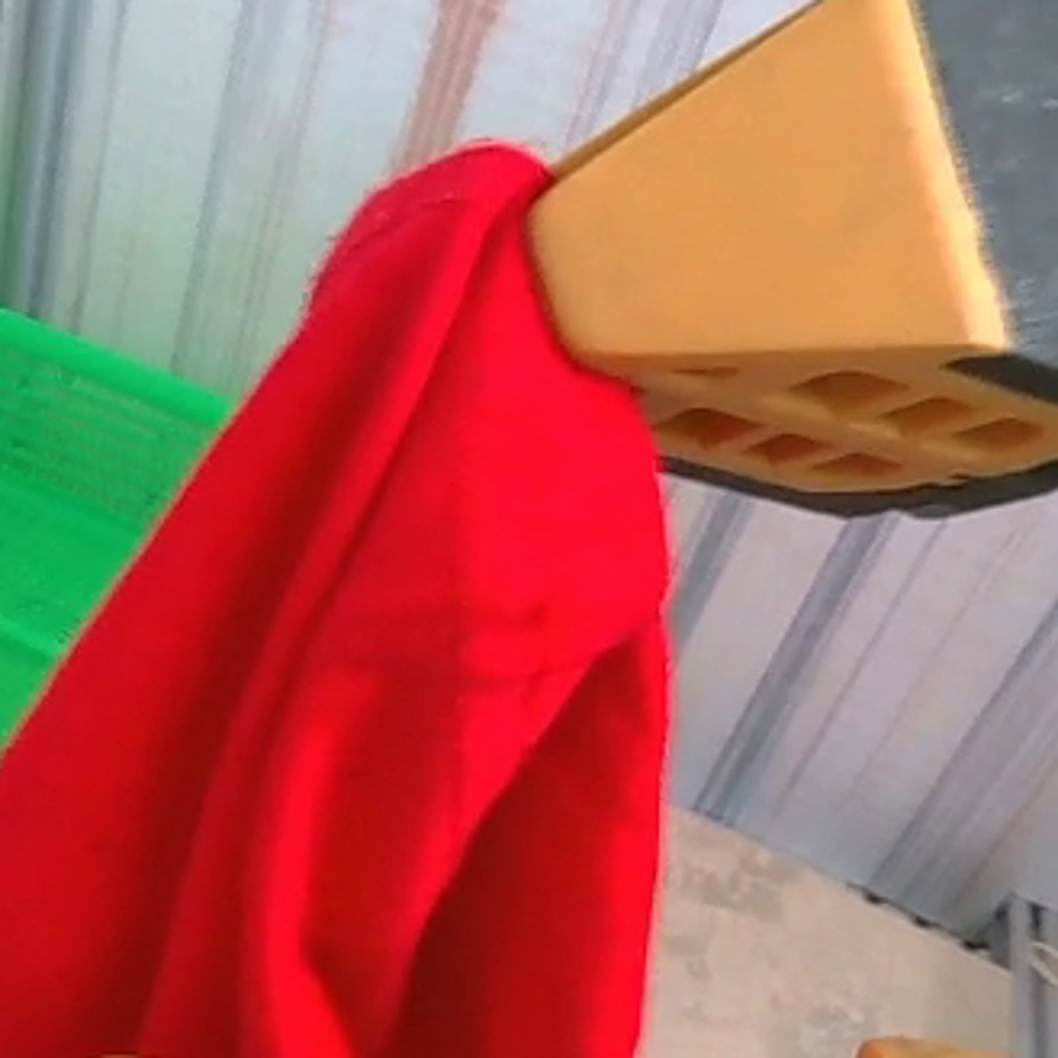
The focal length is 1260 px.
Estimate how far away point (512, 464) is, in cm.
10.8
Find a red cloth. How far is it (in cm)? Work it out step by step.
Location: (316, 837)
Endpoints: (95, 626), (641, 984)
Size in pixels = sqrt((641 - 95)^2 + (984 - 626)^2) = 653 px
Real size: about 6.4 cm
Distance = focal length * real size / size in pixels = 1260 * 6.4 / 653 = 12.3 cm
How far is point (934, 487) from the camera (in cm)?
15.1
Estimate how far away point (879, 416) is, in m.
0.128
